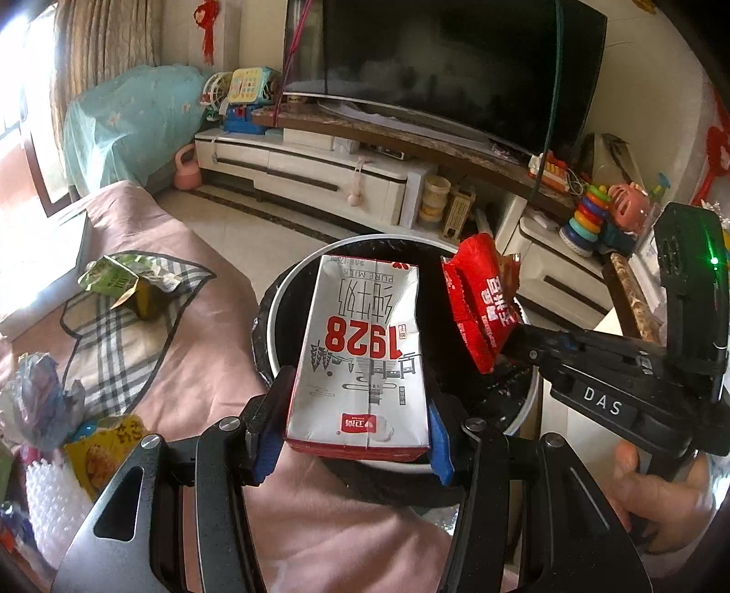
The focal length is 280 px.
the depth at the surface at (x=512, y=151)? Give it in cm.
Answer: 80.8 centimeters.
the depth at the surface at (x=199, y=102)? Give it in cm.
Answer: 107.0 centimeters.
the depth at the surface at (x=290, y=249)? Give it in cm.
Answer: 104.3 centimeters.
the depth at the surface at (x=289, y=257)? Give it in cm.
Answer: 101.4 centimeters.
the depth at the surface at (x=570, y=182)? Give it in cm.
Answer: 67.0 centimeters.
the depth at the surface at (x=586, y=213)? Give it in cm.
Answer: 60.9 centimeters.
